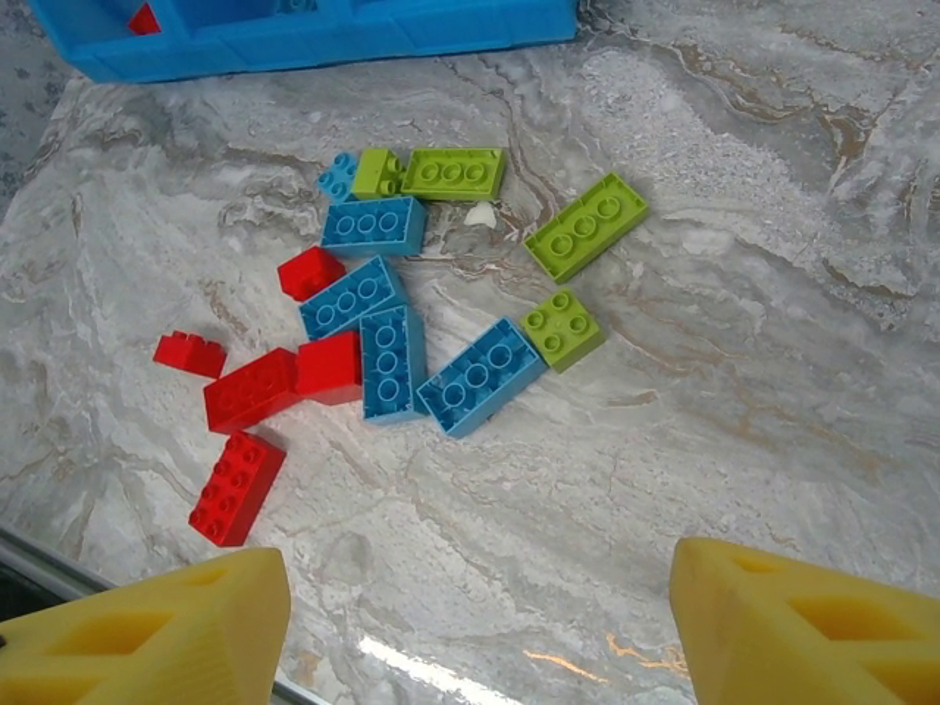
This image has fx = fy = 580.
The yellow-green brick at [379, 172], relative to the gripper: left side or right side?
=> Pretty sure it's left.
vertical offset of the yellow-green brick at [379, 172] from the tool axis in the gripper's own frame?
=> Shift 22 mm up to line up.
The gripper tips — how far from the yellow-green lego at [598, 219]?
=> Around 258 mm to the yellow-green lego at [598, 219].
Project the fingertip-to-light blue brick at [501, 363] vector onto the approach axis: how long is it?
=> 209 mm.
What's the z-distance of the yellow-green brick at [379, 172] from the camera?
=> Maybe 356 mm.
